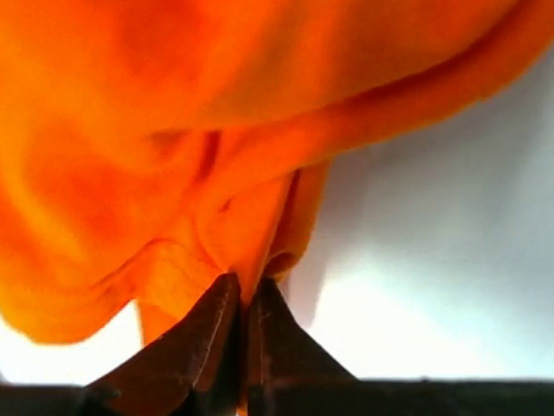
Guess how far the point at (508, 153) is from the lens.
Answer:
12 cm.
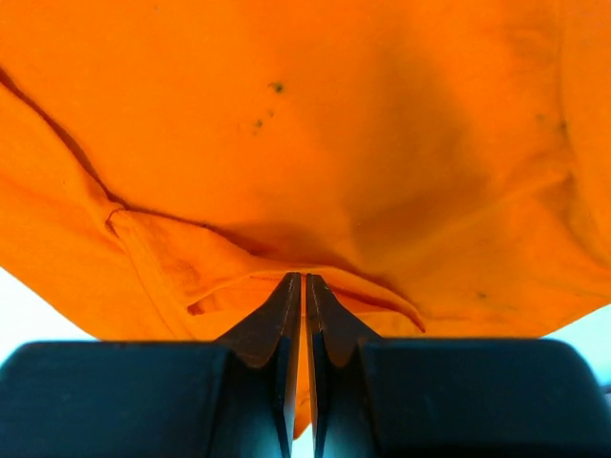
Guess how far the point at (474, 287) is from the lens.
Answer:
23 cm.
